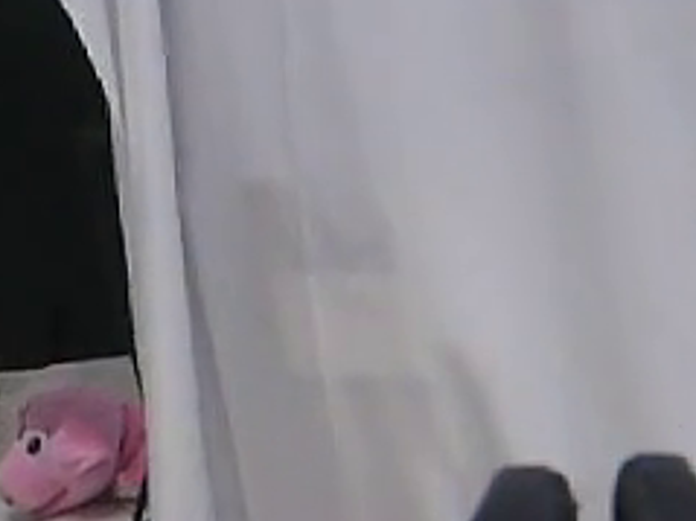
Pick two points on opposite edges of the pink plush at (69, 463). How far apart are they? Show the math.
Actual size ~ 12.5 cm
Opposite edges: (69, 388), (69, 513)
Size in pixels = 513 - 388 = 125 px
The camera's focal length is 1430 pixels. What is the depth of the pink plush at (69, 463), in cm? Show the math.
Distance from the camera = focal length * actual size / size in pixels = 1430 * 12.5 / 125 = 143.0 cm
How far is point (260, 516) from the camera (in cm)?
107.9
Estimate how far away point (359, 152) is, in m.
0.95
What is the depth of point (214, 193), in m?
1.00
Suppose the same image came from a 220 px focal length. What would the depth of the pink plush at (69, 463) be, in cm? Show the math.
Distance from the camera = focal length * actual size / size in pixels = 220 * 12.5 / 125 = 22.0 cm
